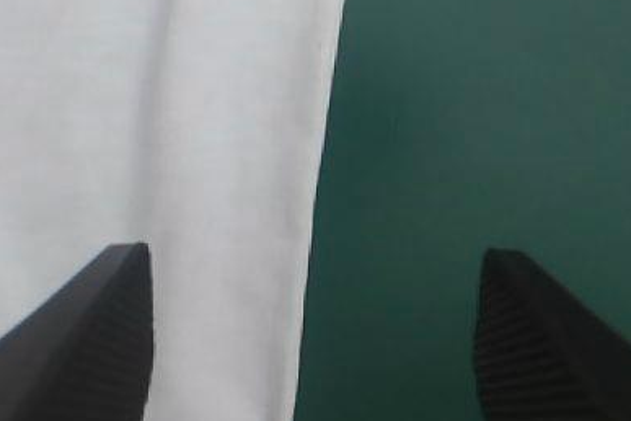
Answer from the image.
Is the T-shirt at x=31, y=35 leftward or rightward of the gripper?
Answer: left
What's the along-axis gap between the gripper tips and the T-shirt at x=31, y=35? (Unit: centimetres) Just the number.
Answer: 13.9
